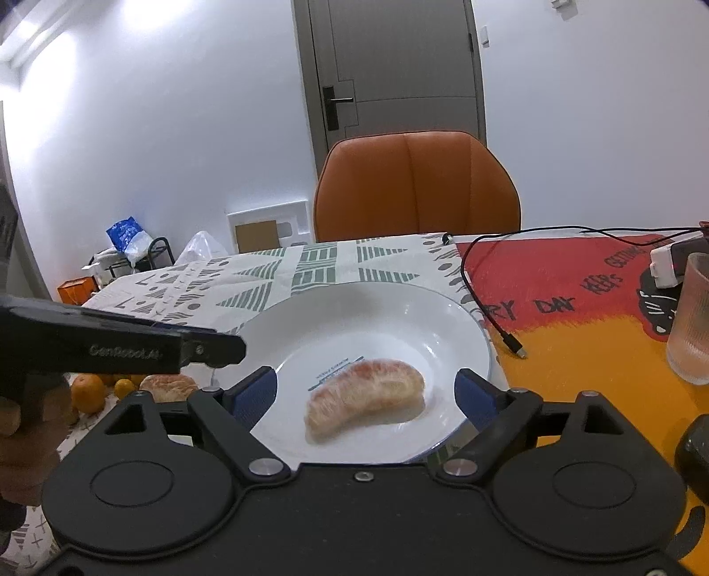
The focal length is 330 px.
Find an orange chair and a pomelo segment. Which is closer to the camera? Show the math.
Orange chair: pixel (416, 185), depth: about 77.0 cm
Pomelo segment: pixel (364, 398), depth: about 22.5 cm
Depths: 22.5 < 77.0
Closer to the camera: pomelo segment
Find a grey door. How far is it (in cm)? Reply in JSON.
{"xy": [390, 75], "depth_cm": 138.9}
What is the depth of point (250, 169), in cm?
163.0
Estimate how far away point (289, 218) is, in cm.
173.7
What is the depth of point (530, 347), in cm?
27.8
